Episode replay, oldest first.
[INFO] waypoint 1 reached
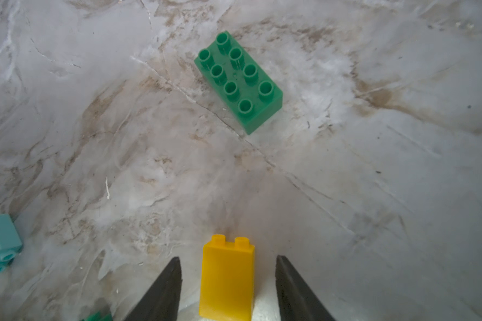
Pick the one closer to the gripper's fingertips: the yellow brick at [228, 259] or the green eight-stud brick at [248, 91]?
yellow brick

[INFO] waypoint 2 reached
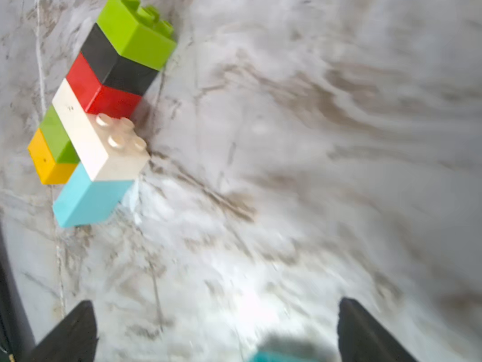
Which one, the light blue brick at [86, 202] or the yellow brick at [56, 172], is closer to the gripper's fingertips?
light blue brick

